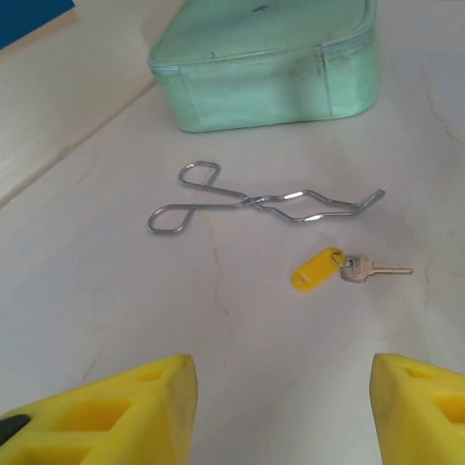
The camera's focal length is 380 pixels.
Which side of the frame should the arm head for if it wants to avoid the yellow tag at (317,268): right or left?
Left.
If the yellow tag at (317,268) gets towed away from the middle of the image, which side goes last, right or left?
Left.
